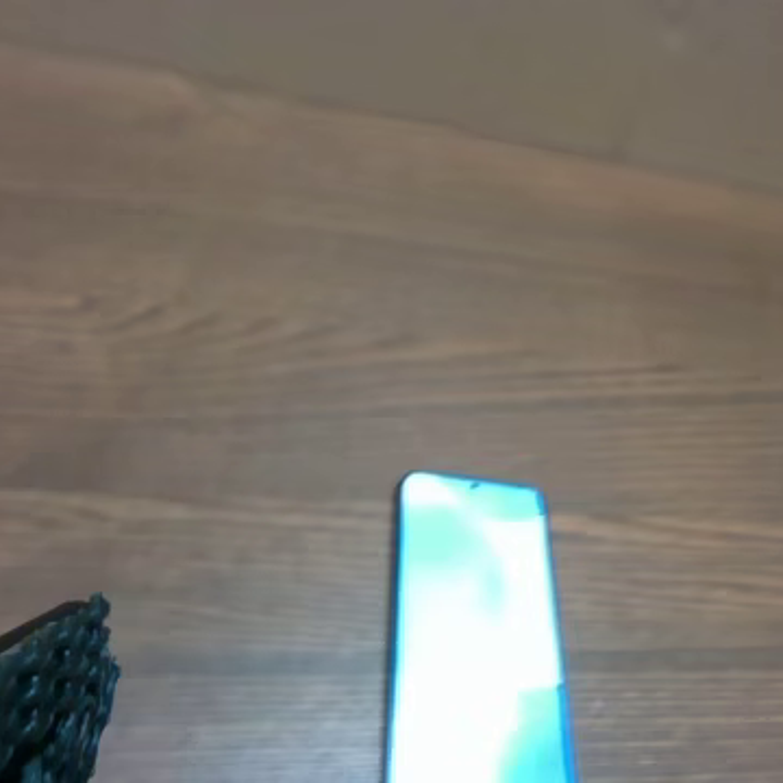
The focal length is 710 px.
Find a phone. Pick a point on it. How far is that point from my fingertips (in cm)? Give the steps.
Where the fingertips would meet: at (443, 643), depth ≈ 9.5 cm
Phone: at (479, 694), depth ≈ 29.4 cm
Forward = object depth - fingertip depth = 29.4 - 9.5 = 19.9 cm
Right of the fingertips ≈ 1.3 cm
Down from the fingertips ≈ 9.2 cm
Total distance = √(forward² + right² + down²) = √(19.9² + 1.3² + 9.2²) = 22.0 cm
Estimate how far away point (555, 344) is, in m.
0.46
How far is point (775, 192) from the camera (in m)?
0.69
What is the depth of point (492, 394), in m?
0.41
